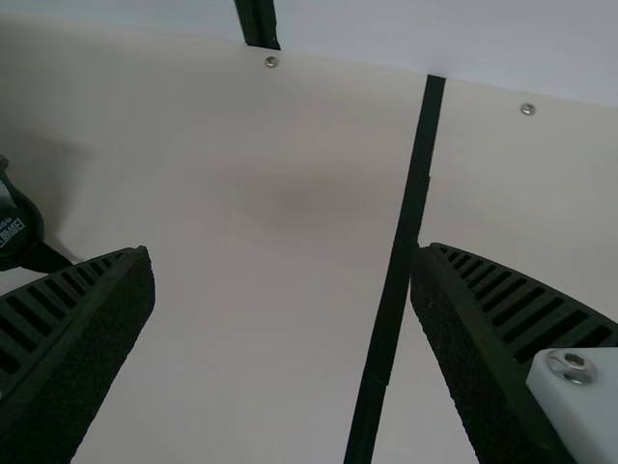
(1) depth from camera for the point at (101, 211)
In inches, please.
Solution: about 13.5 in
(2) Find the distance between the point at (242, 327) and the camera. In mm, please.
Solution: about 298 mm
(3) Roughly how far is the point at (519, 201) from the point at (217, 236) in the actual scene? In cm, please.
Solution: about 26.1 cm
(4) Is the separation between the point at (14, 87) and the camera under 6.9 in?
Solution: no
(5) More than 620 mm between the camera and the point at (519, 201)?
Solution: no
